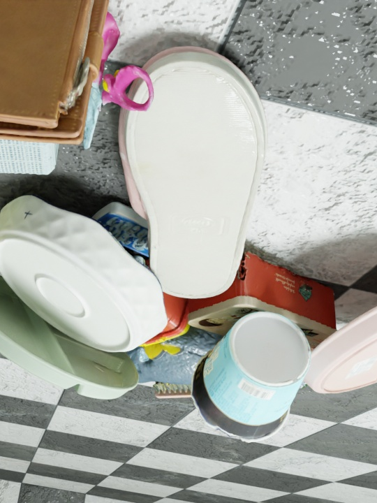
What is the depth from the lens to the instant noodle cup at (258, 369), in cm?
64.8
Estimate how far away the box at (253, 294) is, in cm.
70.2
